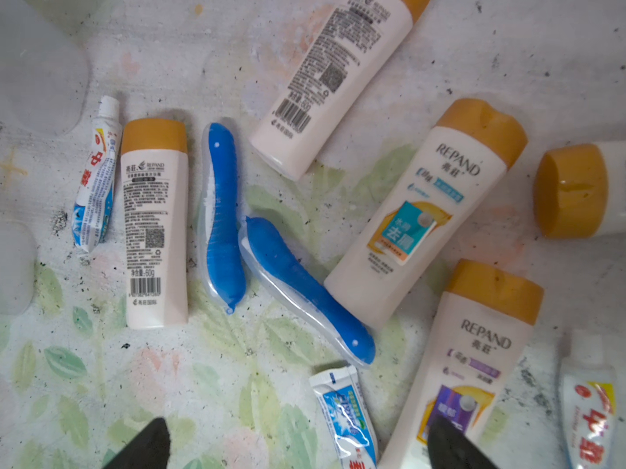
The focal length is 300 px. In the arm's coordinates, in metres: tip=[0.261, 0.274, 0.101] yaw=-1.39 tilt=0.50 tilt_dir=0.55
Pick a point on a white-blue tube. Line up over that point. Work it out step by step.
White-blue tube: at (353, 438)
Where the gripper would land: (326, 347)
Gap right in the picture ~ 0.016 m
Gap up in the picture ~ -0.045 m
Picture right, in the arm's axes = (cos(yaw), sin(yaw)) = (cos(-1.39), sin(-1.39)) = (0.180, -0.984)
Picture up, in the arm's axes = (-sin(yaw), cos(yaw)) = (0.984, 0.180)
Move = gap right * picture right + gap up * picture up = 0.016 * (0.180, -0.984) + (-0.045) * (0.984, 0.180) = (-0.041, -0.024) m
Target = tip + move = (0.261, 0.274) + (-0.041, -0.024) = (0.220, 0.250) m
Length of the move = sqrt((-0.041)**2 + (-0.024)**2) = 0.048 m
Lined up already (within 0.02 m)? 0.048 >= 0.02, so no
